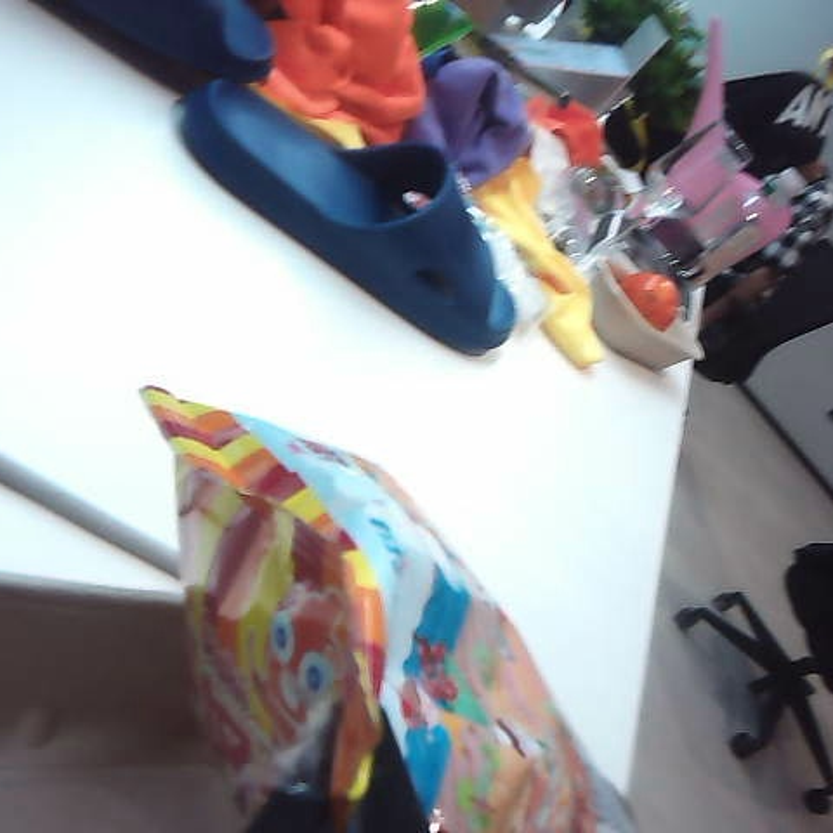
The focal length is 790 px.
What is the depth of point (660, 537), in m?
0.645
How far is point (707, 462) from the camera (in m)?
3.679
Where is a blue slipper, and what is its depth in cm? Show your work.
Position in the image: (344, 203)
Edges: (212, 82), (511, 299)
Span in the image = √((511 - 212)² + (299 - 82)²) = 369 px
Actual span ≈ 26.1 cm
Depth = focal length × actual span / span in the image = 790 × 26.1 / 369 = 55.9 cm
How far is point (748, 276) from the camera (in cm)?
305.9
